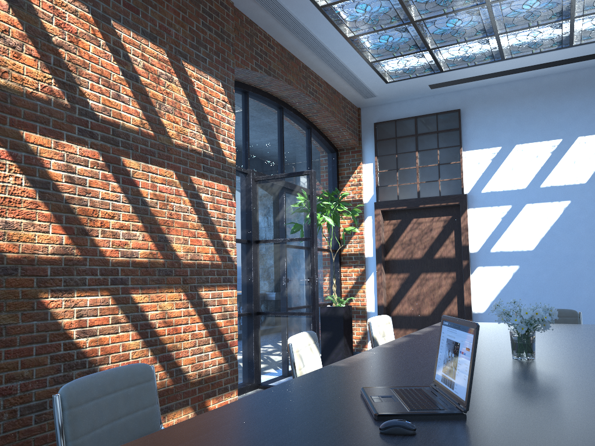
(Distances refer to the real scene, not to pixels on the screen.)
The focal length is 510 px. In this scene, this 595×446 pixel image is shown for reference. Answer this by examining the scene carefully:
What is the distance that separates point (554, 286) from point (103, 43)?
6.20 meters

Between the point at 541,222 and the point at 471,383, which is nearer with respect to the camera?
the point at 471,383

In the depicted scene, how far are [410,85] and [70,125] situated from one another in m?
5.36

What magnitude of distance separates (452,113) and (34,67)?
6.04 metres

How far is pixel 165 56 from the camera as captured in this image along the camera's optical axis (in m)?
4.18

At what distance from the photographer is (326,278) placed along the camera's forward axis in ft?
26.1

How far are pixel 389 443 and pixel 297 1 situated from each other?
4.80 m

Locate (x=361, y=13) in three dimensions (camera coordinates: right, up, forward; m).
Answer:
(0.67, 2.42, 5.40)

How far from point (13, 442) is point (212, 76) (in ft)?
10.9

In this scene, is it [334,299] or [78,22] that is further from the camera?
[334,299]

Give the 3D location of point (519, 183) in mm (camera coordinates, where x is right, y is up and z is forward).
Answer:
(3107, 846, 7216)

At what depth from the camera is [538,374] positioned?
2.20 metres

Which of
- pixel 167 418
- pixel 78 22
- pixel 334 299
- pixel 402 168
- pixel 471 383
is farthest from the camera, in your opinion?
pixel 402 168

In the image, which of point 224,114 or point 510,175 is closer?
point 224,114

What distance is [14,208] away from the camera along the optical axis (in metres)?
2.94

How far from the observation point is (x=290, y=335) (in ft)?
19.0

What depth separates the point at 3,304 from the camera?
286 centimetres

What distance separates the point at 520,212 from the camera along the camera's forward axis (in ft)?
23.6

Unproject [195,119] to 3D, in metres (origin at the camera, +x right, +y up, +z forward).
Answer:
(-0.89, 1.08, 4.48)

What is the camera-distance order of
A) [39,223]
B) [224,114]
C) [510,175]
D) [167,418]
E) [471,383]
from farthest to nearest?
[510,175] → [224,114] → [167,418] → [39,223] → [471,383]

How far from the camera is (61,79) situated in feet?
10.7

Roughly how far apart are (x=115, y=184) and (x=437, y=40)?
4.28m

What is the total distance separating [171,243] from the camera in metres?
4.12
